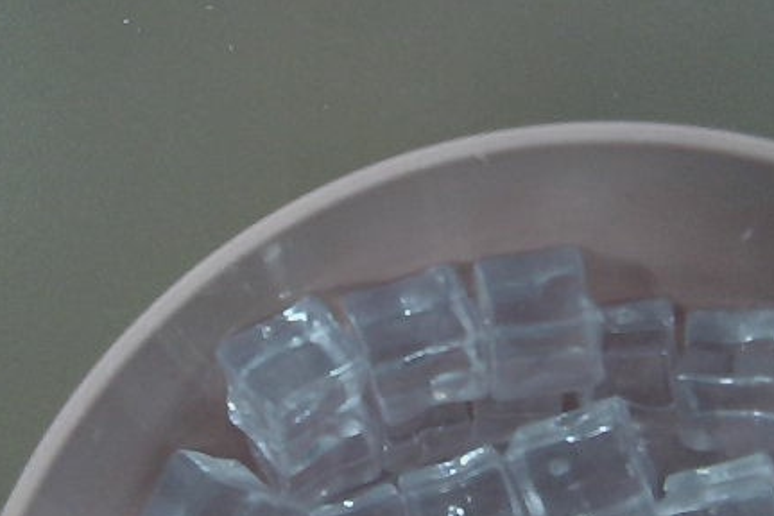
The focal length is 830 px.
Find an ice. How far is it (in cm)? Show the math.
Location: (538, 310)
Edge pixels: (531, 253), (551, 393)
Size in pixels = sqrt((551 - 531)**2 + (393 - 253)**2) = 141 px
Physical size ~ 2.8 cm
Distance from the camera = focal length * physical size / size in pixels = 830 * 2.8 / 141 = 16.5 cm
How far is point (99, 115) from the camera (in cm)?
24.5
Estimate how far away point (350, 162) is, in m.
0.236
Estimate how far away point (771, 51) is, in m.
0.231
